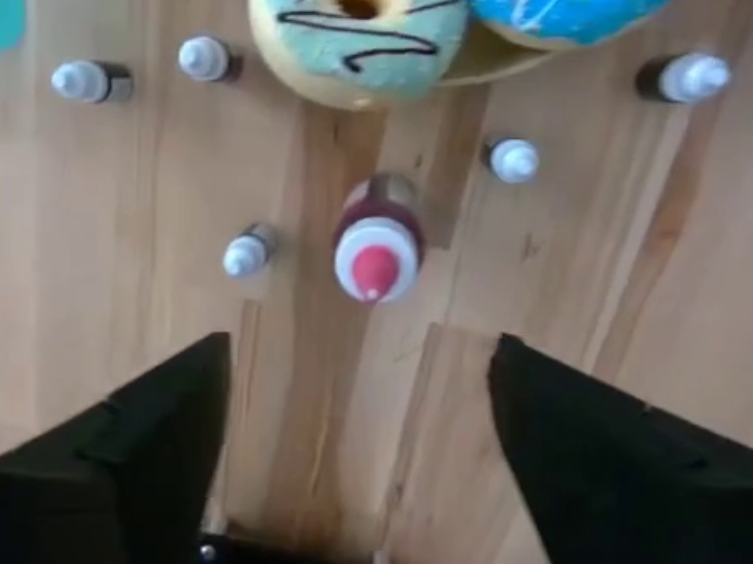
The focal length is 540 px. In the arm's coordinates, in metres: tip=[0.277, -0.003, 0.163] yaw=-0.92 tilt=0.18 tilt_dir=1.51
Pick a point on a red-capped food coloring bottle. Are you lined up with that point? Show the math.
Red-capped food coloring bottle: pixel (377, 251)
Where the gripper would land: (381, 284)
Offset right in the picture ≈ -0.001 m
Offset up in the picture ≈ 0.010 m
Picture right, in the arm's axes = (cos(yaw), sin(yaw)) = (cos(-0.92), sin(-0.92)) = (0.606, -0.796)
Picture up, in the arm's axes = (-sin(yaw), cos(yaw)) = (0.796, 0.606)
Move = offset right × picture right + offset up × picture up = -0.001 × (0.606, -0.796) + 0.010 × (0.796, 0.606) = (0.007, 0.007) m
Target = tip + move = (0.277, -0.003) + (0.007, 0.007) = (0.284, 0.004) m
Length of the move = √(0.007² + 0.007²) = 0.010 m
Lined up (within 0.02 m)? 0.010 < 0.02, so yes
